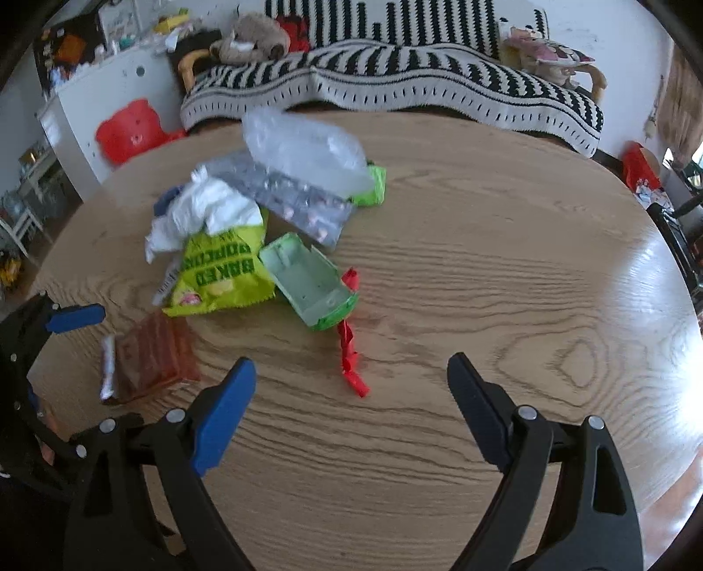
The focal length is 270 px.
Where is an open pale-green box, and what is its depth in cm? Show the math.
Position in the image: (308, 281)
Edges: (285, 297), (331, 262)
Span in pixels = sqrt((331 - 285)^2 + (297 - 262)^2) = 58 px
Physical span ≈ 3.6 cm
Distance from the camera = focal length * physical span / span in pixels = 270 * 3.6 / 58 = 16.8 cm
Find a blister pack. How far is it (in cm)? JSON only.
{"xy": [286, 198], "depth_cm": 15.5}
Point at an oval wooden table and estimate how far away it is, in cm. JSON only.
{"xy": [527, 264], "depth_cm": 18.8}
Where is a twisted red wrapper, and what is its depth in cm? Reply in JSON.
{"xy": [349, 352], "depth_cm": 15.1}
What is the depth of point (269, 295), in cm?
15.2
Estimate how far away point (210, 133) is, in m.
0.401
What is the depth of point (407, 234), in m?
0.211
